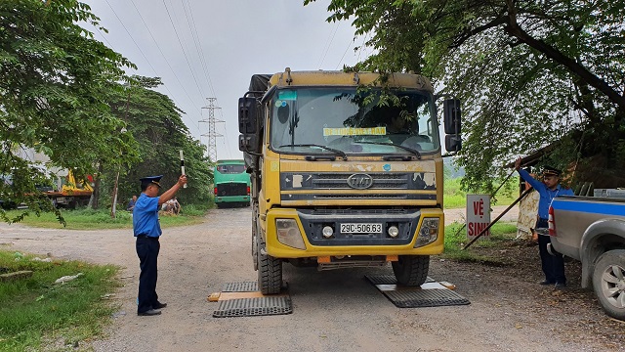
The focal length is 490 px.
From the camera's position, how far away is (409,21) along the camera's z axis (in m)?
7.00

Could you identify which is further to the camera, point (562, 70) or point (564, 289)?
point (562, 70)

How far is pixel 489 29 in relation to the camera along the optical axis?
938cm

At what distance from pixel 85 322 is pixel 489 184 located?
794cm

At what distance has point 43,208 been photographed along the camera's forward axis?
795 centimetres

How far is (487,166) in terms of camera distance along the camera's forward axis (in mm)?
9914

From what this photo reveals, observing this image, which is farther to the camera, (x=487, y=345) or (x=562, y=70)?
(x=562, y=70)

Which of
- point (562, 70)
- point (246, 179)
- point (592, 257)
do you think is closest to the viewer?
point (592, 257)

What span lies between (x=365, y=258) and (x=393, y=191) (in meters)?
0.91

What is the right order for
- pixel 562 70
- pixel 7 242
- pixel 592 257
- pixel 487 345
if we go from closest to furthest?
pixel 487 345 → pixel 592 257 → pixel 562 70 → pixel 7 242

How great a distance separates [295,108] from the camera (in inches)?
243

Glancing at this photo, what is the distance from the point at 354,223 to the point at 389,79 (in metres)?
1.99

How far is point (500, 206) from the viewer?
1214 inches

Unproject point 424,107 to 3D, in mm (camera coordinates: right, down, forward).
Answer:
(1459, -898, 6426)

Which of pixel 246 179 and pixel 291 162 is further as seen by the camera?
pixel 246 179

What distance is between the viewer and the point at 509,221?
20.5 metres

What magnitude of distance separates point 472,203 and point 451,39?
18.8 ft

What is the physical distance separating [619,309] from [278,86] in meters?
4.53

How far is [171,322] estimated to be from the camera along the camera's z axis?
18.6ft

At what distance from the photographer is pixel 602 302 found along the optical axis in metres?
5.33

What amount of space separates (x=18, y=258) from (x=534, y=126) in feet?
35.0

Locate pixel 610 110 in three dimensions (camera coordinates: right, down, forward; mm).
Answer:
(5367, -1168, 8859)

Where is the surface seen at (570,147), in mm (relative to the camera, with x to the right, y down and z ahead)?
(4557, -508, 8688)
